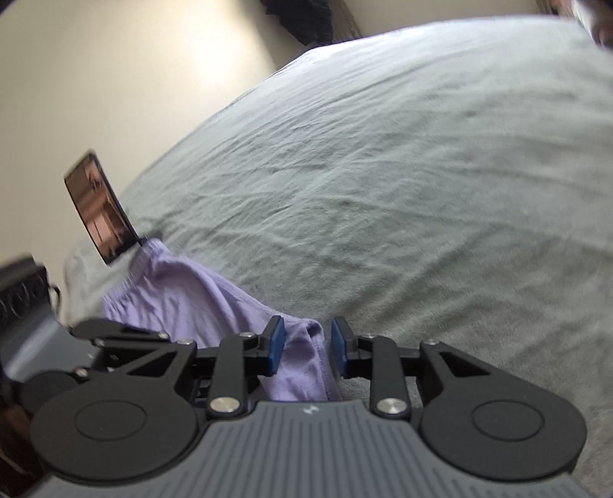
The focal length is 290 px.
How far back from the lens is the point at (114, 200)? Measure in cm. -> Roughly 33.5 cm from the viewpoint.
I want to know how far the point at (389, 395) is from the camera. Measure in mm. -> Roughly 62 mm from the viewpoint.
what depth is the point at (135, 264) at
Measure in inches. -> About 12.1 in from the camera.
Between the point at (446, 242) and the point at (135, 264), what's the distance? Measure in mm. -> I'd say 333 mm.
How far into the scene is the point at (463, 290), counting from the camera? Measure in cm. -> Maybe 13.5 cm.
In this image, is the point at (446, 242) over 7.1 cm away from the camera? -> yes
